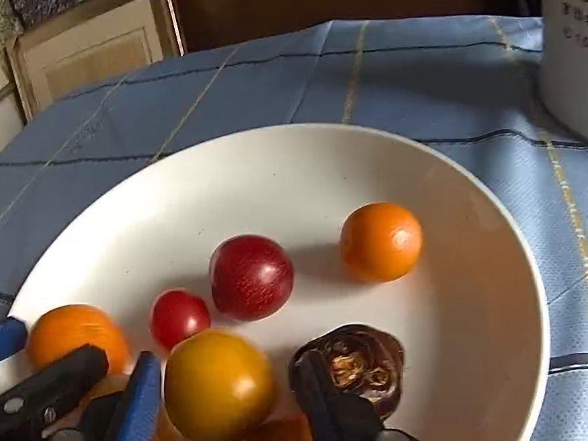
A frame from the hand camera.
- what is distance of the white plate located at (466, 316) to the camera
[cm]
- Approximately 15.4 cm
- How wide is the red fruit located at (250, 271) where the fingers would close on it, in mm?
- Approximately 37 mm
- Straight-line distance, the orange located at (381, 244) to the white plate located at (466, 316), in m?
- Approximately 0.049 m
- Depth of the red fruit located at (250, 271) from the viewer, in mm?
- Approximately 174 mm
